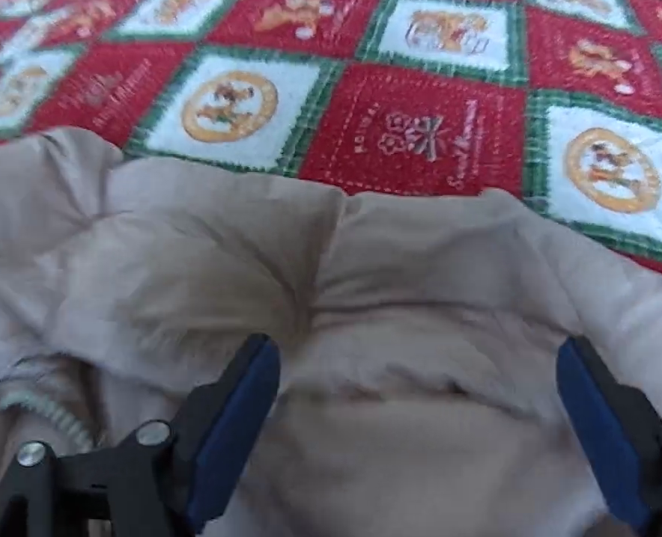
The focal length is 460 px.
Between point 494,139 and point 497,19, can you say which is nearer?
point 494,139

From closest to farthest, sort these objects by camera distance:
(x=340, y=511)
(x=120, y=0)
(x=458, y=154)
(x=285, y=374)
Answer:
(x=340, y=511)
(x=285, y=374)
(x=458, y=154)
(x=120, y=0)

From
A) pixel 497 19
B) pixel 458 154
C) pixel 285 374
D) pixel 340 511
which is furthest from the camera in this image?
pixel 497 19

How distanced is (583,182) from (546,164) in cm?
1.9

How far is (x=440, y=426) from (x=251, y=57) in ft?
0.715

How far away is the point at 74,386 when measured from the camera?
133mm

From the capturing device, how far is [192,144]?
0.692 feet

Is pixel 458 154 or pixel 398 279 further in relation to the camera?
pixel 458 154

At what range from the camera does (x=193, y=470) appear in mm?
71

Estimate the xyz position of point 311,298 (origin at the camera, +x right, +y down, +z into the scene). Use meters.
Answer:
(-0.006, 0.009, 0.144)

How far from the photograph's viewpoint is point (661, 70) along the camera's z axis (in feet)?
0.704

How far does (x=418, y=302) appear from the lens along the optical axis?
13.6 centimetres

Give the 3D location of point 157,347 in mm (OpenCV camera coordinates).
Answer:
(-53, 24, 131)

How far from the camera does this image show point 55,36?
0.987ft

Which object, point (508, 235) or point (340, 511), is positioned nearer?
point (340, 511)

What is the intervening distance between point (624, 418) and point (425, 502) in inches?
2.03

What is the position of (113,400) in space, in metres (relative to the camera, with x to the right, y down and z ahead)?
(-0.073, 0.044, 0.136)

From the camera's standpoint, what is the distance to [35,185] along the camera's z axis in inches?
5.83

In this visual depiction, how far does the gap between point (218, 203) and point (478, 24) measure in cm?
20.2

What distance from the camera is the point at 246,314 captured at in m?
0.136

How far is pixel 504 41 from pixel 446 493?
0.243 m

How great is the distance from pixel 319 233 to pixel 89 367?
93 mm

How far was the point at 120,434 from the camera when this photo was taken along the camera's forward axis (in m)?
0.129
